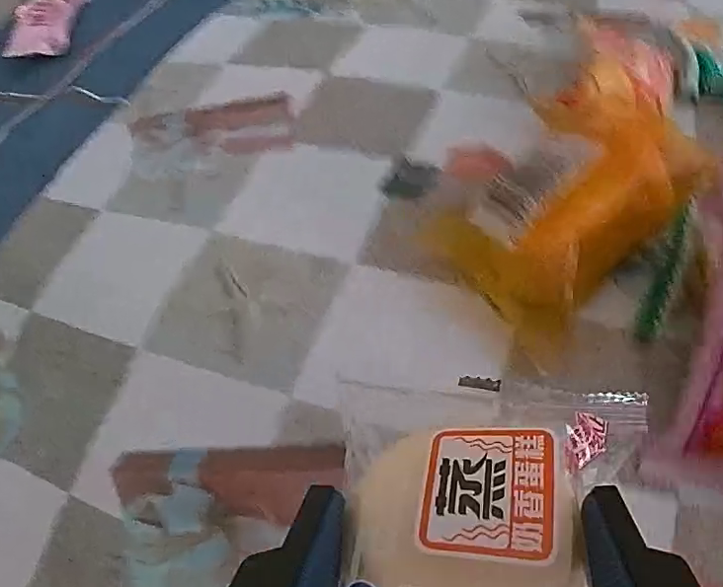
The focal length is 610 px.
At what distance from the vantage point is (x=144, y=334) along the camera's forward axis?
229 mm

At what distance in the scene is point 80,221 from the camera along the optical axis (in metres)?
0.275

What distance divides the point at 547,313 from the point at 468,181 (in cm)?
8.8

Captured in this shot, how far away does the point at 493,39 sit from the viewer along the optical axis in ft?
1.104

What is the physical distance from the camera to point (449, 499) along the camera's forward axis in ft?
0.360

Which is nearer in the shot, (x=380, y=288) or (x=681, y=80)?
(x=380, y=288)

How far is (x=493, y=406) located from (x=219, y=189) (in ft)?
0.615

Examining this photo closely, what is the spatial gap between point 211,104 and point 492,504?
0.279 metres

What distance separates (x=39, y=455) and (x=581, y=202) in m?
0.216

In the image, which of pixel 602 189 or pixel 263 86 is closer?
pixel 602 189

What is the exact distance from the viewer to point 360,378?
20.8 cm

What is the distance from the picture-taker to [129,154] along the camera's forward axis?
0.992 ft

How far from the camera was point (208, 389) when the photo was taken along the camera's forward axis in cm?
21.1

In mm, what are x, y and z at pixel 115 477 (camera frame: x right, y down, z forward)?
(-88, 62, 194)

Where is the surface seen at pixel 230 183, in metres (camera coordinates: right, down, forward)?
(-0.062, -0.052, 0.277)

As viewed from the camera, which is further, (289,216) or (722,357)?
(289,216)

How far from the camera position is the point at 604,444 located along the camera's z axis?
12.7 cm
